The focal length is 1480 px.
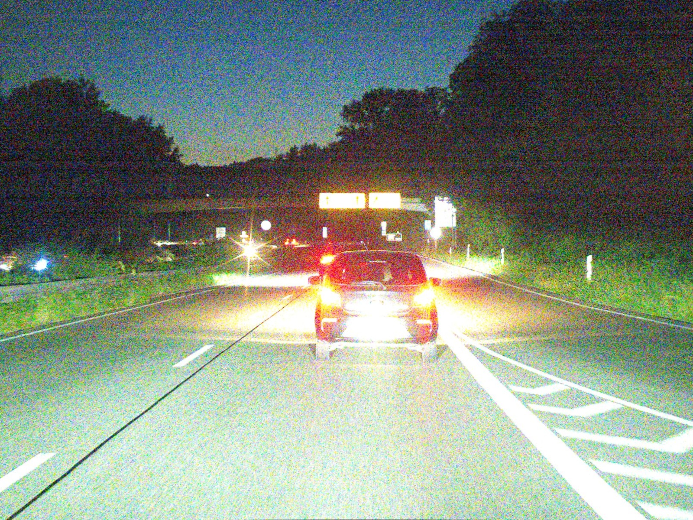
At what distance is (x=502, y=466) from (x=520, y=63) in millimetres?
67094

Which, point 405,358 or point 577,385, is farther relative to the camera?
point 405,358

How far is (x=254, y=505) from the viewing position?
870cm

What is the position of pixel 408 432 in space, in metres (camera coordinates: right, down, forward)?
(0.52, 1.42, 12.32)

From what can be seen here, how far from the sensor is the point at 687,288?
32005 millimetres

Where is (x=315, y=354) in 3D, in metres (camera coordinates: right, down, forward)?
(-0.43, 1.31, 20.87)

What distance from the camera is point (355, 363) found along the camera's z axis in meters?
19.3

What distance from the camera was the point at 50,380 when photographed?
1667 cm

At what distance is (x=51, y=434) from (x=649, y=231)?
40595 millimetres

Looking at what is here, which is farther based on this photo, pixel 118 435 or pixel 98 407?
pixel 98 407

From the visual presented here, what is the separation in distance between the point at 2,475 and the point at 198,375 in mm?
7615

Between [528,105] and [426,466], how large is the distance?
68.8 meters

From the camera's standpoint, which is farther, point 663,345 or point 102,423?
point 663,345

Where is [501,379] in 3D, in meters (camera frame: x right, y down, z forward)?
(1.81, 1.39, 17.39)

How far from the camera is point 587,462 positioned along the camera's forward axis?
10735mm

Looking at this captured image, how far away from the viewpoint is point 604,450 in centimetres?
1142

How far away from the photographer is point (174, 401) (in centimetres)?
1441

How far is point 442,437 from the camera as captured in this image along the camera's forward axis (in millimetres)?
12039

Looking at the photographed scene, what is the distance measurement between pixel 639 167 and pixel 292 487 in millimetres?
34164

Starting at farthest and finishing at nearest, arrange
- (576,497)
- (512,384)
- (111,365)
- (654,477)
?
1. (111,365)
2. (512,384)
3. (654,477)
4. (576,497)

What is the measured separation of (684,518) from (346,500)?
1992 millimetres

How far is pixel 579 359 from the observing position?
20.4 metres

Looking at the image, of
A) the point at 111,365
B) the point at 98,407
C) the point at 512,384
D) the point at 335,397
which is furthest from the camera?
the point at 111,365
